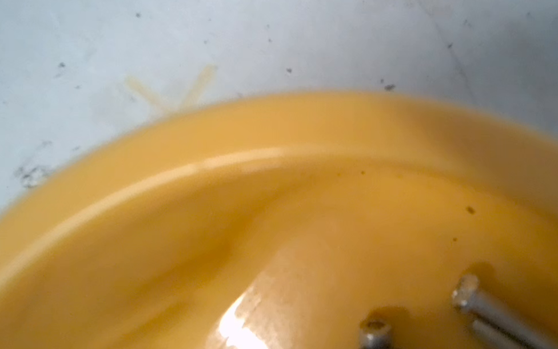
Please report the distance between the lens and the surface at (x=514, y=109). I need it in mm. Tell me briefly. The distance between the lens and the surface at (x=514, y=109) is 86 mm.
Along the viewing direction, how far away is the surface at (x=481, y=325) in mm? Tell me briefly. Relative to the camera, the surface at (x=481, y=325) sits at a depth of 86 mm.
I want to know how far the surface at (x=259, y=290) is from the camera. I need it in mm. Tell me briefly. Seen from the camera, the surface at (x=259, y=290) lies at a depth of 101 mm.
